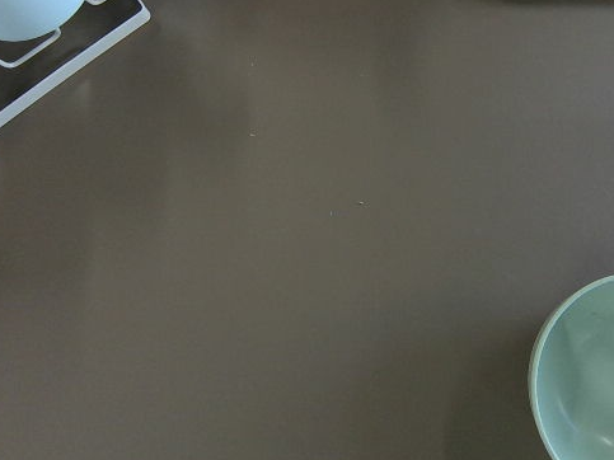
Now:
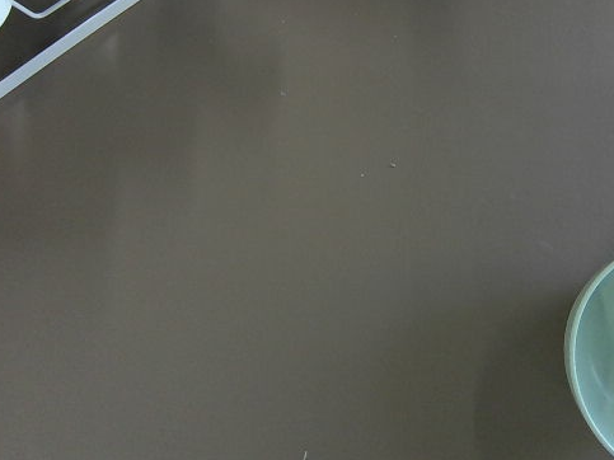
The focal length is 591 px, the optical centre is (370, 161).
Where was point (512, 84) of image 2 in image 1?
[476, 121]
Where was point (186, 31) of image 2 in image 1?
[156, 75]
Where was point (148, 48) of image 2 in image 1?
[119, 94]
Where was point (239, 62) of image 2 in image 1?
[209, 106]
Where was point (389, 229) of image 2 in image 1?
[358, 266]
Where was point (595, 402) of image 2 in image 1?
[561, 432]
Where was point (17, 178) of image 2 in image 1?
out of view
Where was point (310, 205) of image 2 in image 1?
[280, 244]
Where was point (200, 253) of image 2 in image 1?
[172, 294]
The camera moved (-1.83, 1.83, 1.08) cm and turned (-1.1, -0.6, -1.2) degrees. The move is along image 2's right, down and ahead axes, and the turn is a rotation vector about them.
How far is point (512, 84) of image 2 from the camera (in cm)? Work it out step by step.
Same point in image 1: (476, 121)
Lens distortion: small
Corrected for the turn = (476, 121) rotated by (1.1, 0.6, 1.2) degrees = (483, 112)
Shift in x = 483 - 512 = -29 px
Pixels from centre = 483 - 370 = 113 px
Depth = (focal length * move right - pixels from centre * move ahead) / shift = (591 * (-1.83) - 113 * 1.08) / (-29) = (-1081.53 - 122.04) / (-29) = -1203.57 / (-29) = 41.5 cm
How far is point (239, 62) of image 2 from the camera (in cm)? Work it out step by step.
Same point in image 1: (209, 106)
Lens distortion: small
Corrected for the turn = (209, 106) rotated by (1.1, 0.6, 1.2) degrees = (217, 91)
Shift in y = 91 - 62 = 29 px
Pixels from centre = 91 - 161 = -70 px
Depth = (focal length * move down - pixels from centre * move ahead) / shift = (591 * 1.83 - (-70) * 1.08) / 29 = (1081.53 - (-75.6)) / 29 = 1157.13 / 29 = 39.9 cm
